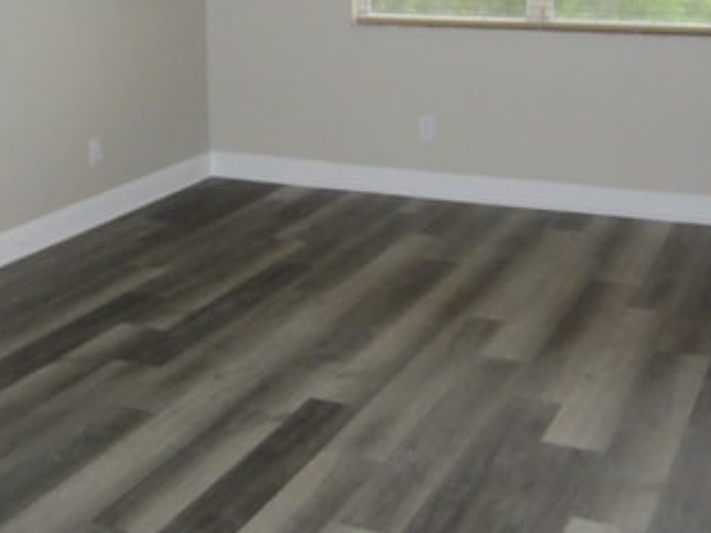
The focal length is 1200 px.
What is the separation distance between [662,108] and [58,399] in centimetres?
297

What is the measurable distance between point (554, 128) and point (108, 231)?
2.03 m

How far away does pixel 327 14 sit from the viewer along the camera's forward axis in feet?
18.7

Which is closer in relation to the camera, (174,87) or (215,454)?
(215,454)

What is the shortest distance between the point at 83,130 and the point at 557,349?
2.32 meters

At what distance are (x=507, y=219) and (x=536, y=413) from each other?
202 centimetres

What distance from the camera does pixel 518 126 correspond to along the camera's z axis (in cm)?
548

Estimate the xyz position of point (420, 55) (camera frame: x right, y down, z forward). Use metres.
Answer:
(0.30, -0.98, 5.57)

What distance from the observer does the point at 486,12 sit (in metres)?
5.43

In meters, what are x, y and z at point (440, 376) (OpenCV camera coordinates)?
(0.25, 0.33, 3.66)

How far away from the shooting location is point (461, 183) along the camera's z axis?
564 cm

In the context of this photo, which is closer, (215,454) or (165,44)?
(215,454)

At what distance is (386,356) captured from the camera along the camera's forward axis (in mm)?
3817

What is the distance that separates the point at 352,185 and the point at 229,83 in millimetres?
819

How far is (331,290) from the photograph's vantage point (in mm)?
4416

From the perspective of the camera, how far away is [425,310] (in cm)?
421

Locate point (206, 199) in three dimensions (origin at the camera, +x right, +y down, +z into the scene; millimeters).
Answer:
(-707, -318, 5663)

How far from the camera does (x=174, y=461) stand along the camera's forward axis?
3130 mm

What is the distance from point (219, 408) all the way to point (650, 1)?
110 inches

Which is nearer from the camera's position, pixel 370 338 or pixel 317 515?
pixel 317 515

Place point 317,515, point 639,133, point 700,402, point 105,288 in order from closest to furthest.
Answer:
point 317,515 < point 700,402 < point 105,288 < point 639,133

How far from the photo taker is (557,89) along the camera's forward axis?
5365mm

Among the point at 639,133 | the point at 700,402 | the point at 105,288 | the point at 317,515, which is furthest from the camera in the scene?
the point at 639,133
